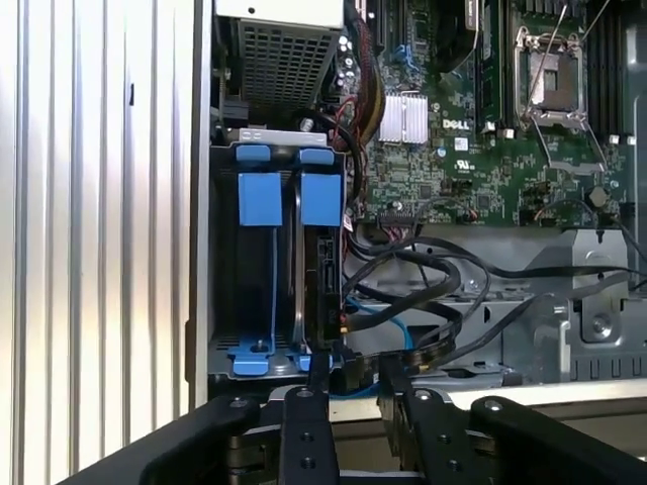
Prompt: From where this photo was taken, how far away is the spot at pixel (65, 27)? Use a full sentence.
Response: From the lens, the spot at pixel (65, 27) is about 326 mm away.

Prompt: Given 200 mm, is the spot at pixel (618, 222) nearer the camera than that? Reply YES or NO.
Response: NO

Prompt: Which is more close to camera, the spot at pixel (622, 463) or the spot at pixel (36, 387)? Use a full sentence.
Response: In the depth comparison of the spot at pixel (622, 463) and the spot at pixel (36, 387), the closer one is the spot at pixel (622, 463).

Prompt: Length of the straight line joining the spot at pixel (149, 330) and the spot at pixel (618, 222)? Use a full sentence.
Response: The distance separating the spot at pixel (149, 330) and the spot at pixel (618, 222) is roughly 434 mm.

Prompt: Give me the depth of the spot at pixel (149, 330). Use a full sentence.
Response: The depth of the spot at pixel (149, 330) is 330 mm.

